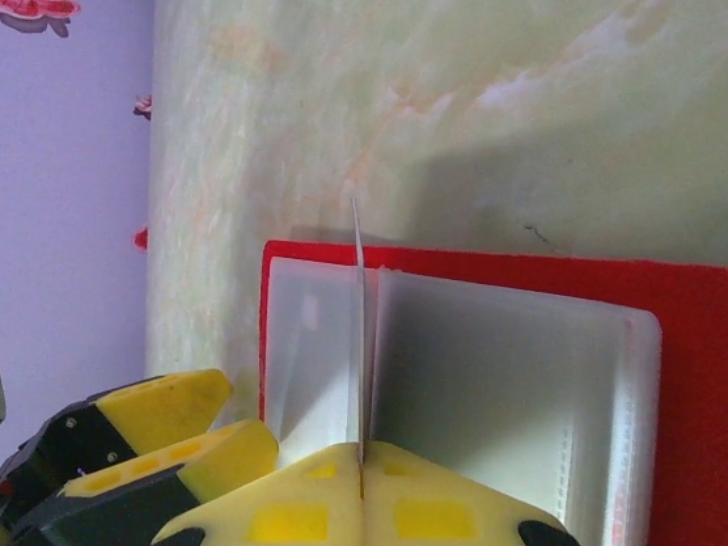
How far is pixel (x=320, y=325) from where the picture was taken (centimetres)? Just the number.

16.1

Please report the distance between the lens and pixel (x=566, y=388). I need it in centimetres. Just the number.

8.6

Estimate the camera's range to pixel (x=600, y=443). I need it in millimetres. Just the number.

80

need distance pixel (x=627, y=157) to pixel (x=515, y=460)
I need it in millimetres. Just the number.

57

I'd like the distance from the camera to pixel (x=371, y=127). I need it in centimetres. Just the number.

15.3

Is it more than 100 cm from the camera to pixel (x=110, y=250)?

no

